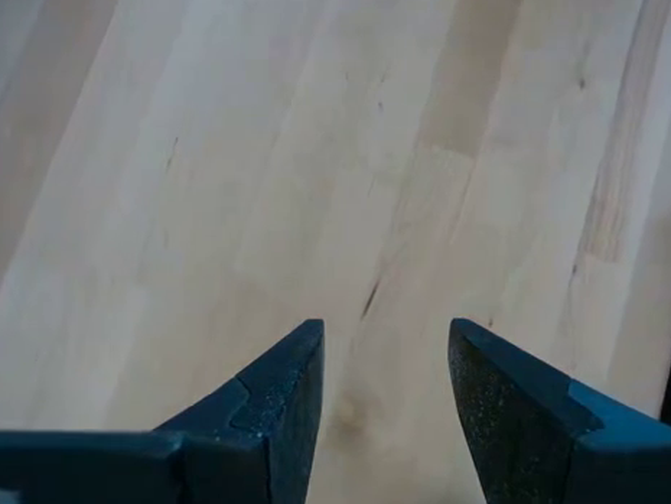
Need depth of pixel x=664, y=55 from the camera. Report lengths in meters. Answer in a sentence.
The range from the camera to pixel x=664, y=55 is 0.369 m.
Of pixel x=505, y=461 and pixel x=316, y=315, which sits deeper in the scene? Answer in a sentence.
Checking pixel x=505, y=461 against pixel x=316, y=315, the farther from the camera turns out to be pixel x=316, y=315.
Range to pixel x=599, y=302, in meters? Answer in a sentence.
Along the camera's viewing axis, pixel x=599, y=302 is 0.346 m out.
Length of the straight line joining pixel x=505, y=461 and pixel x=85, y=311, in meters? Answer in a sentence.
As the crow flies, pixel x=505, y=461 to pixel x=85, y=311 is 0.310 m.
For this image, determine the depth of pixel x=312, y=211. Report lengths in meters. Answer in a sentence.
Relative to the camera, pixel x=312, y=211 sits at a depth of 0.334 m.
